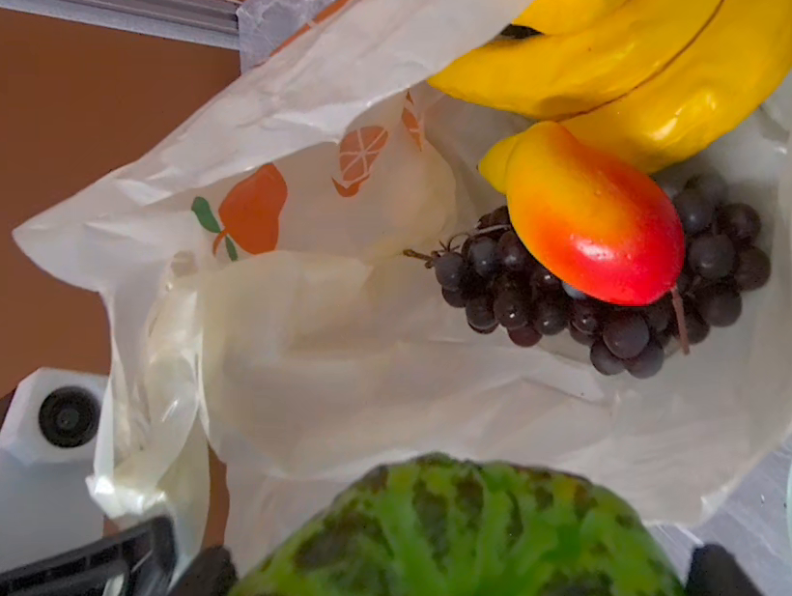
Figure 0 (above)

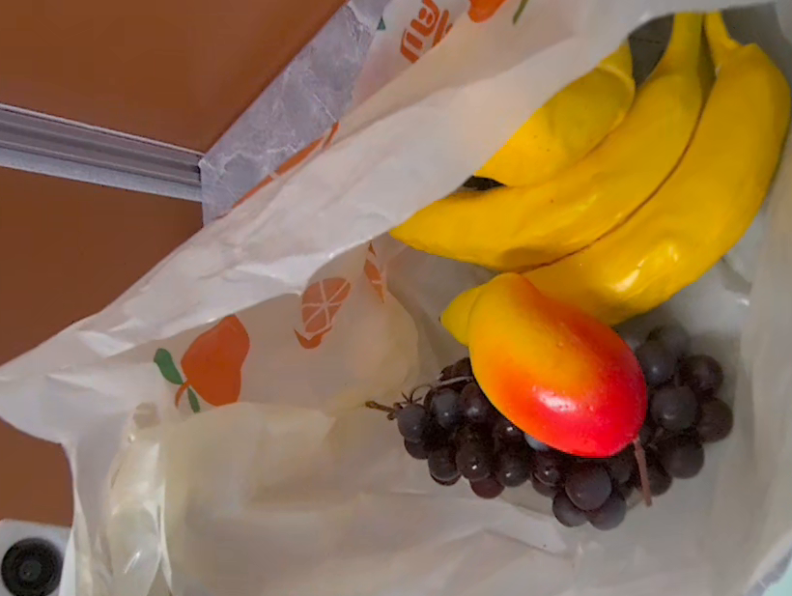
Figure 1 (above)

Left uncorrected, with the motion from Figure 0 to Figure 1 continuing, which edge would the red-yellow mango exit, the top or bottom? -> Bottom
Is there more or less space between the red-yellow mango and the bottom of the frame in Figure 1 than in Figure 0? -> Less
